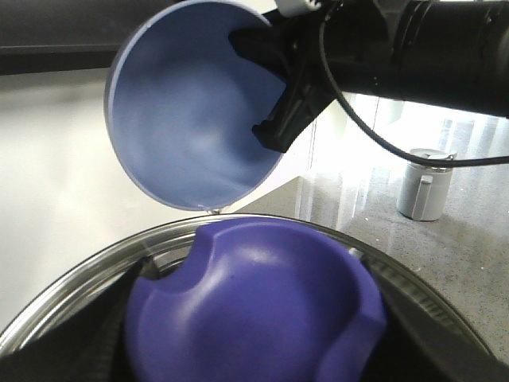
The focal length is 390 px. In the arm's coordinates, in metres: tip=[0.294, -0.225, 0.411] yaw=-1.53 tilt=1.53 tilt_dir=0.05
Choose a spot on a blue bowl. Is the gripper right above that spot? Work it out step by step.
Blue bowl: pixel (269, 302)
Spot straight below the gripper: (253, 286)
Error right in the picture ≈ 0.004 m
Error up in the picture ≈ -0.016 m
Picture right, in the arm's axes = (cos(yaw), sin(yaw)) = (cos(-1.53), sin(-1.53)) = (0.041, -0.999)
Picture up, in the arm's axes = (-sin(yaw), cos(yaw)) = (0.999, 0.041)
Move = error right × picture right + error up × picture up = 0.004 × (0.041, -0.999) + (-0.016) × (0.999, 0.041) = (-0.016, -0.005) m
Goal = tip + move = (0.294, -0.225) + (-0.016, -0.005) = (0.278, -0.230) m
Length of the move = √((-0.016)² + (-0.005)²) = 0.017 m
Lined up (within 0.02 m)? 0.017 < 0.02, so yes
